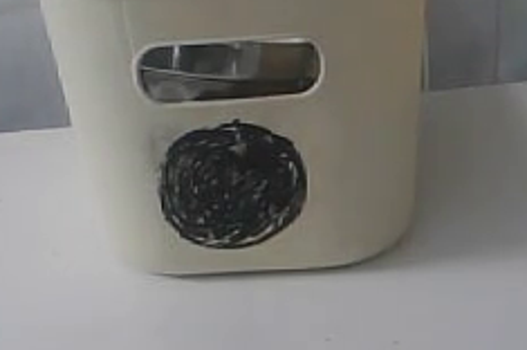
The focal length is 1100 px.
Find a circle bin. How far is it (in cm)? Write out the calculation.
Position in the image: (220, 176)
Edge pixels: (61, 77), (421, 55)
Span in the image = √((421 - 61)² + (77 - 55)²) = 361 px
Actual span ≈ 15.7 cm
Distance = focal length × actual span / span in the image = 1100 × 15.7 / 361 = 47.8 cm
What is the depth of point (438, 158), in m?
0.628
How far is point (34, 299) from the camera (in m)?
0.532
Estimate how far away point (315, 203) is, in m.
0.500
